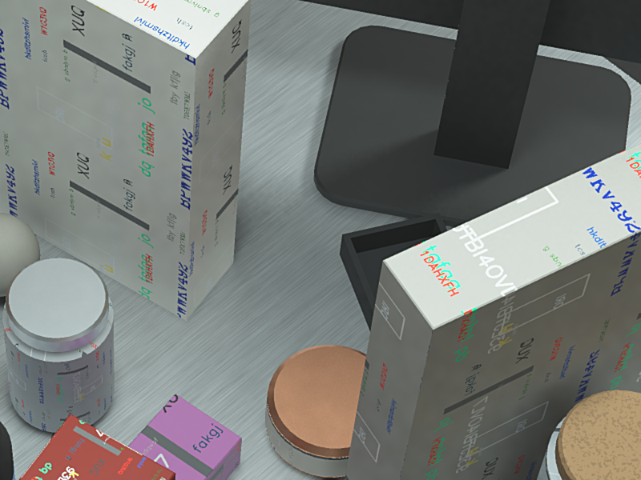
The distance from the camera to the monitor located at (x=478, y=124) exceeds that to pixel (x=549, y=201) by 0.32 meters.
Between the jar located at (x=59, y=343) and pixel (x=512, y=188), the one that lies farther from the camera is pixel (x=512, y=188).
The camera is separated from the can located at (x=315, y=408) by 1.30 meters.
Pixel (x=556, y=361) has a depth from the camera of 1.17 meters.
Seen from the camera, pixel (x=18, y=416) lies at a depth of 1.32 meters.
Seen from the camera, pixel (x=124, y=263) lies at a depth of 1.37 meters.
